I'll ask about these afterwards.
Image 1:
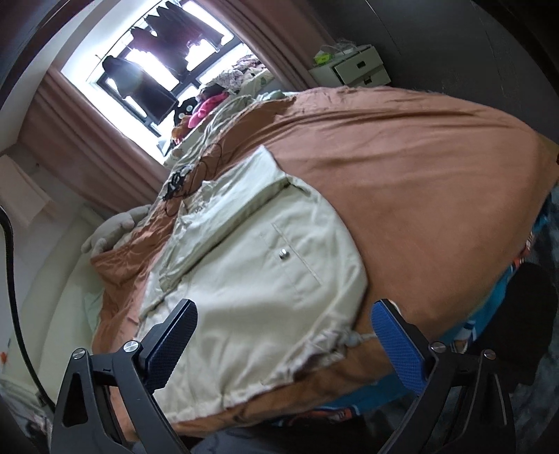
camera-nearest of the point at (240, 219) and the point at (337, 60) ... point at (240, 219)
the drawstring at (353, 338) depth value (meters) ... 0.18
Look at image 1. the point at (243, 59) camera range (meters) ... 1.40
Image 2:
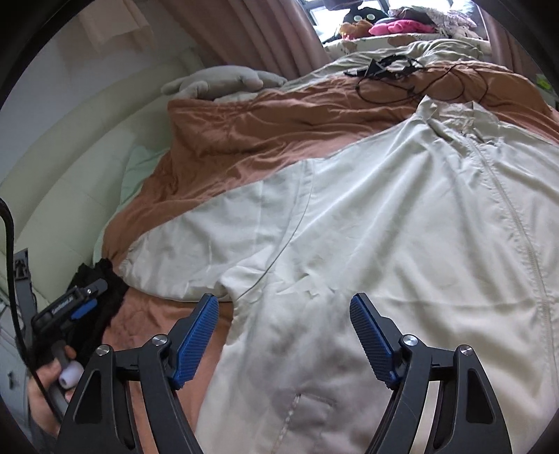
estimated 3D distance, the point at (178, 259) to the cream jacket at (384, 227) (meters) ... 0.34
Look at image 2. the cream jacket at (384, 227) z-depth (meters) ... 0.22
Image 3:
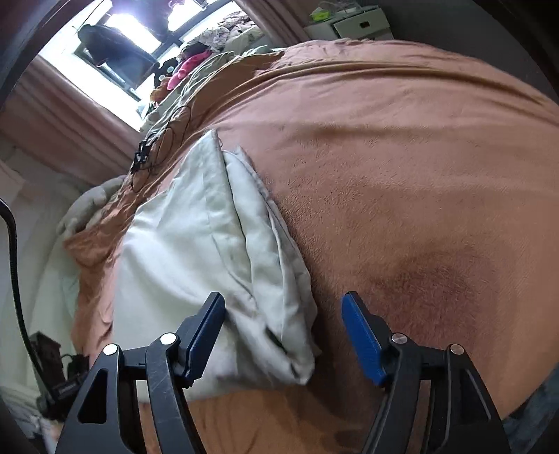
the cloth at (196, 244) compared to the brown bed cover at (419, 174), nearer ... brown bed cover
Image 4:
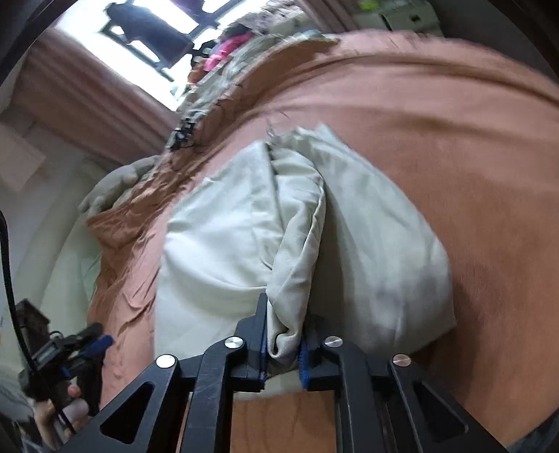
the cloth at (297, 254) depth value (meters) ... 0.12
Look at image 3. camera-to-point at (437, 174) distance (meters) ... 0.12
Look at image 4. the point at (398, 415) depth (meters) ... 0.04
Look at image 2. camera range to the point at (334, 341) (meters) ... 0.16
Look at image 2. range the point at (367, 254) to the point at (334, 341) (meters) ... 0.09
